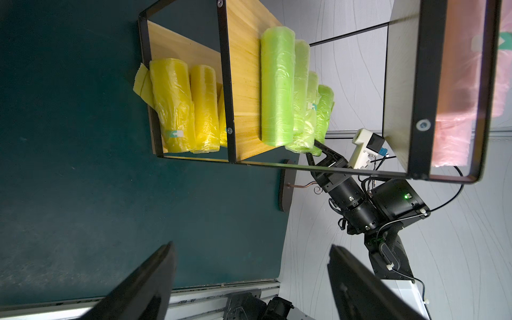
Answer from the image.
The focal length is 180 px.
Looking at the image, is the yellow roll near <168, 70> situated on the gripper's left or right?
Left.
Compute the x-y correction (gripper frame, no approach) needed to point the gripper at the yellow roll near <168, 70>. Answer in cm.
Left by 11.9cm, up by 7.2cm.
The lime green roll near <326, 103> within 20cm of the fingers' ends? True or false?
False.
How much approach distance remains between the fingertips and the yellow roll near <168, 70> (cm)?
Approx. 21.3cm.
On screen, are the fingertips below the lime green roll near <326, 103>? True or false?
True.
